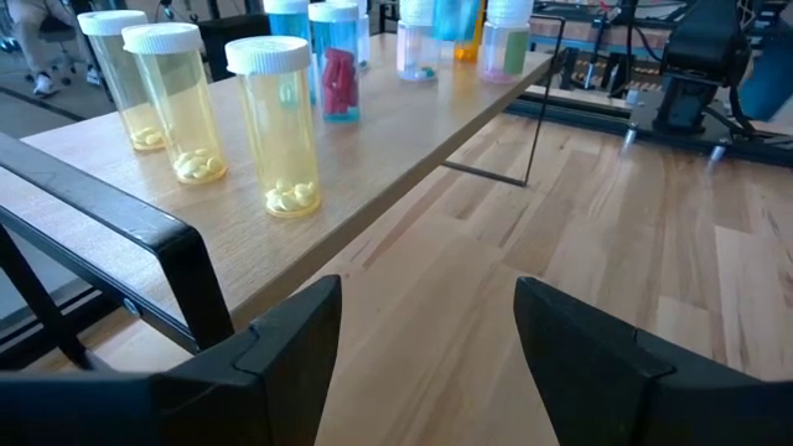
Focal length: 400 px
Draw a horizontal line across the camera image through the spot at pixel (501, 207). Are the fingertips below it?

yes

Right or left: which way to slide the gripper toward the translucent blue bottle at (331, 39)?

left

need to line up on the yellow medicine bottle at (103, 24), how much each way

left 13.8 centimeters; up 7.9 centimeters

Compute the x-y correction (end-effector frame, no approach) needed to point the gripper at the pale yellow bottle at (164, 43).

left 9.6 centimeters; up 6.8 centimeters

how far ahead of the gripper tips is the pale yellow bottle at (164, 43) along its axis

roughly 6.1 centimeters

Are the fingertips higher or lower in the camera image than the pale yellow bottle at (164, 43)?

lower

